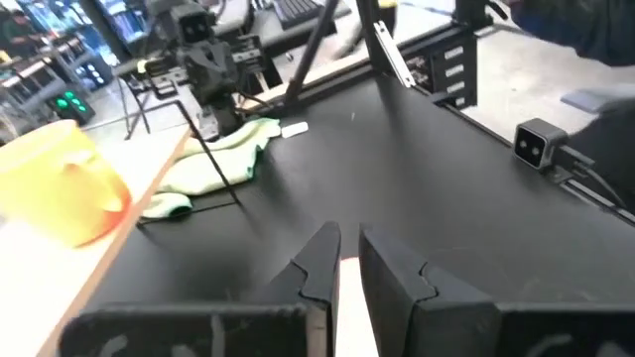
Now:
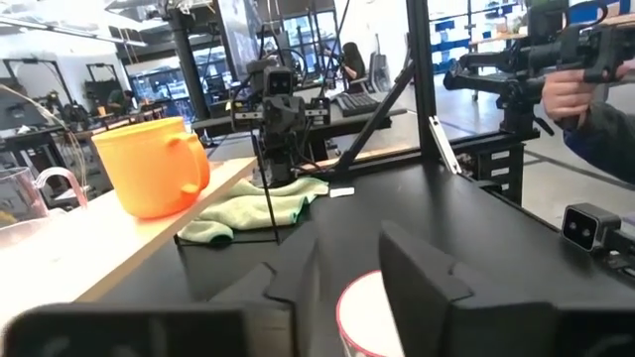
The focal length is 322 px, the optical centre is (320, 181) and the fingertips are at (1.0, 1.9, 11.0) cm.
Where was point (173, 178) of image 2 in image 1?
[87, 200]
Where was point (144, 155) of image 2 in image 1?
[41, 187]
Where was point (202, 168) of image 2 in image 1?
[117, 186]
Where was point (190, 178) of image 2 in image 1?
[107, 199]
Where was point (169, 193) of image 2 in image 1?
[91, 217]
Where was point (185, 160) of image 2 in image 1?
[91, 182]
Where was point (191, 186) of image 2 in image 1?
[114, 206]
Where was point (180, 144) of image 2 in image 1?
[78, 168]
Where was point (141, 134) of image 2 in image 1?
[25, 165]
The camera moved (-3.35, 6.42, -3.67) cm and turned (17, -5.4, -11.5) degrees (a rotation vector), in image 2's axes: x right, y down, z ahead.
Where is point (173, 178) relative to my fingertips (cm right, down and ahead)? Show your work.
Same point in image 1: (87, 200)
Lens distortion: small
With the camera's turn undone = (87, 200) rotated by (-17, 5.4, 11.5) degrees = (114, 251)
Parallax in y = 251 - 178 = 73 px
Pixels from centre = 251 - 181 = 70 px
Depth = (focal length * move down - pixels from centre * move ahead) / parallax = (322 * 6.42 - 70 * (-3.67)) / 73 = (2067.24 - (-256.9)) / 73 = 2324.14 / 73 = 31.8 cm
Right of the camera: about -14.7 cm
Down from the camera: about -0.4 cm
Offset = (right, down, depth) - fingertips = (-14.7, -0.4, 31.8) - (1.0, 1.9, 11.0) = (-15.7, -2.3, 20.8) cm
Between the fingers? no
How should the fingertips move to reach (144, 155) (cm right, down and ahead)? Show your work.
Same point in image 1: (41, 187)
Lens distortion: small
With the camera's turn undone = (41, 187) rotated by (-17, 5.4, 11.5) degrees = (79, 230)
Parallax in y = 230 - 155 = 75 px
Pixels from centre = 230 - 181 = 49 px
Depth = (focal length * move down - pixels from centre * move ahead) / parallax = (322 * 6.42 - 49 * (-3.67)) / 75 = (2067.24 - (-179.83)) / 75 = 2247.07 / 75 = 30.0 cm
Right of the camera = (x - centre x) * depth / focal length = (144 - 320) * 30.0 / 322 = -16.4 cm
Down from the camera = (y - centre y) * depth / focal length = (155 - 181) * 30.0 / 322 = -2.4 cm
Offset = (right, down, depth) - fingertips = (-16.4, -2.4, 30.0) - (1.0, 1.9, 11.0) = (-17.4, -4.3, 19.0) cm
Between the fingers? no
